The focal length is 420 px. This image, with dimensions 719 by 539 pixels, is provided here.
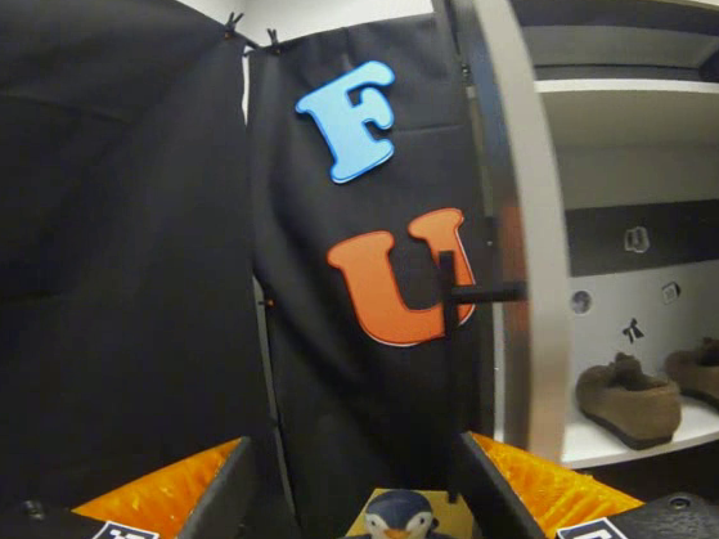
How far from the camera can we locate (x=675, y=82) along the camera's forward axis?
0.312 meters

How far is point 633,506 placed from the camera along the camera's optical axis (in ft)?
0.239

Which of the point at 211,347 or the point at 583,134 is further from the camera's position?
the point at 211,347

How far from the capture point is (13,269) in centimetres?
47.0

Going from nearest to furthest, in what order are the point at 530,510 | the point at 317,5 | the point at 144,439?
the point at 530,510 < the point at 144,439 < the point at 317,5

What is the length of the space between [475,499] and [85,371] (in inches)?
27.10

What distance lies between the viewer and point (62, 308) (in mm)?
547

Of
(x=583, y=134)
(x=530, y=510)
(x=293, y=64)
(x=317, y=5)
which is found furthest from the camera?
(x=317, y=5)

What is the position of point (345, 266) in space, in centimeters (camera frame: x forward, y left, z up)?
(98.1, 3.4, 0.7)

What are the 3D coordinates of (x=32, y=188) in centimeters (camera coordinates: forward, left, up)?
(49.6, 52.7, 14.5)

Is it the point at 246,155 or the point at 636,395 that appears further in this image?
the point at 246,155

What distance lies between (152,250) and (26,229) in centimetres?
26.8

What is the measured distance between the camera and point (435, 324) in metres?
0.933

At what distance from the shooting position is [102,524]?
65mm

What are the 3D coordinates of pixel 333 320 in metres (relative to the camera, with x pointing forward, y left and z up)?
(1.001, 0.063, -0.144)

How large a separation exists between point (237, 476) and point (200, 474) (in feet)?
0.047

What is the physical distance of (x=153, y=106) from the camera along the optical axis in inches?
28.24

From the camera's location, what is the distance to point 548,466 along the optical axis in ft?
0.354

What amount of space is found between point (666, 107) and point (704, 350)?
372mm

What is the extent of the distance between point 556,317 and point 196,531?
5.29 inches

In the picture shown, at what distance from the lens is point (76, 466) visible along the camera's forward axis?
506mm

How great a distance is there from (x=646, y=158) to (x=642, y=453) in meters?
0.519

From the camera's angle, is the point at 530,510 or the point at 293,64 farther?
the point at 293,64
